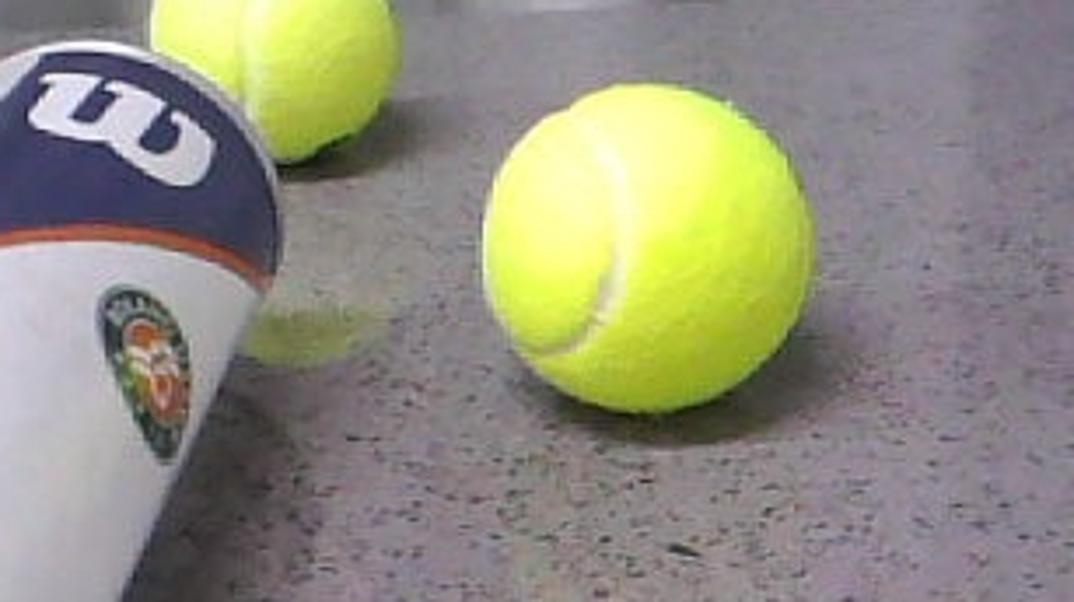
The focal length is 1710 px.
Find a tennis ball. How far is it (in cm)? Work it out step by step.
Position in the image: (645, 208)
Edges: (484, 248), (813, 248)
Span in pixels = 813 − 484 = 329 px
Physical span ≈ 6.4 cm
Depth = focal length × physical span / span in pixels = 1710 × 6.4 / 329 = 33.3 cm
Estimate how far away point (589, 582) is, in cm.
29.2
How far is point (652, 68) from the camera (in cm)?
55.9
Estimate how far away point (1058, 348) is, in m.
0.366
